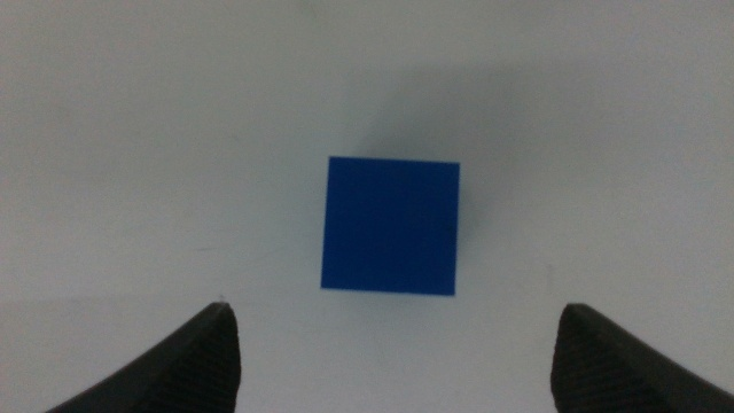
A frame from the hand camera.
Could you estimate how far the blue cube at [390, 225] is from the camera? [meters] 0.187 meters
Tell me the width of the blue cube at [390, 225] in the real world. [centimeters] 4.8 centimeters
